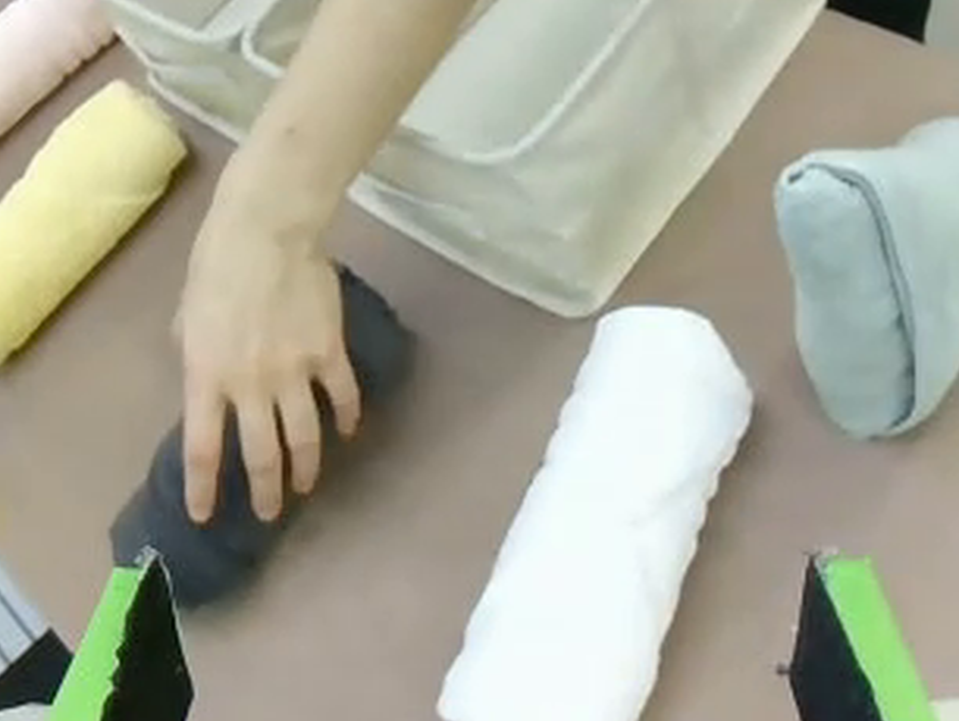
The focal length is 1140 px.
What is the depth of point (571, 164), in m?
0.550
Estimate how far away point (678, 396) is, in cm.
50.8
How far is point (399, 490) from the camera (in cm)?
61.6
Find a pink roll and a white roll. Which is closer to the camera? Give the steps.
Pink roll: at (48, 32), depth ≈ 87.4 cm
White roll: at (550, 678), depth ≈ 46.2 cm
Comparison: 46.2 < 87.4
Closer: white roll
